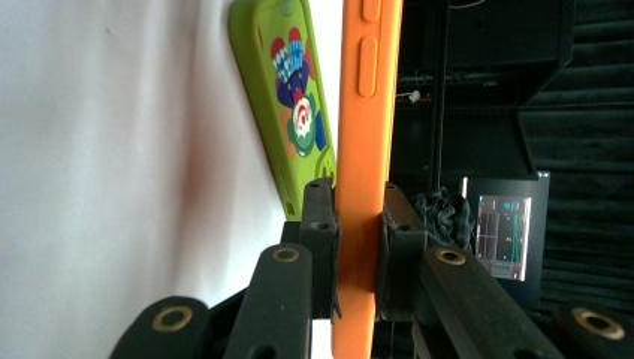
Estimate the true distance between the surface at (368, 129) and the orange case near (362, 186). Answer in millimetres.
Approximately 14 mm.
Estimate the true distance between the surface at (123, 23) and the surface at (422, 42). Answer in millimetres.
Approximately 1275 mm.
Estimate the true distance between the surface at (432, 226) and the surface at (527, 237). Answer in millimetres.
Approximately 623 mm.
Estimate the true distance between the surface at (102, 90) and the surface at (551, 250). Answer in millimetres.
Approximately 2487 mm.
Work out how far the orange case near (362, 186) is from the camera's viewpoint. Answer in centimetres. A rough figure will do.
Approximately 8 cm.
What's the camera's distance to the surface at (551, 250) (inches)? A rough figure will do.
Approximately 79 in.
